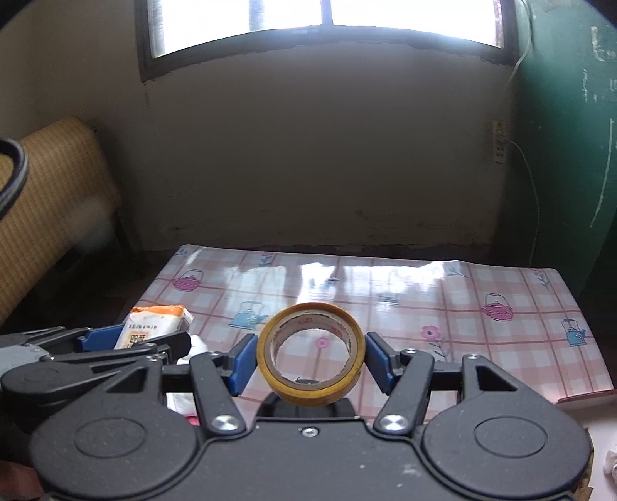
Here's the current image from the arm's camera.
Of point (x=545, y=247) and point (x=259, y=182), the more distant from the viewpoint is point (x=259, y=182).
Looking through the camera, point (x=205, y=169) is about 104.7 cm away.
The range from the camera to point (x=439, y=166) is 95.7 cm.
